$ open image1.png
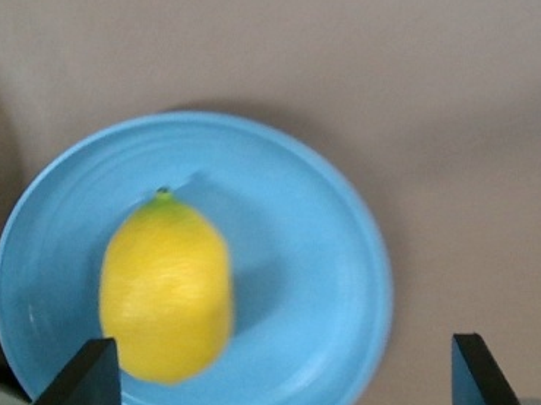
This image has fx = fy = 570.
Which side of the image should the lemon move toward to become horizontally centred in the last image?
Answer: right
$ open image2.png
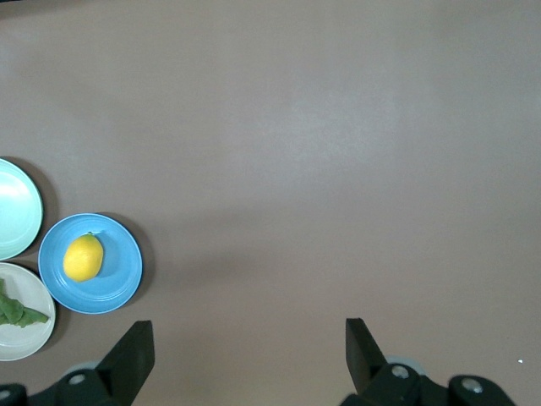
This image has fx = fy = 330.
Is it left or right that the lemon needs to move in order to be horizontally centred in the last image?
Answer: right
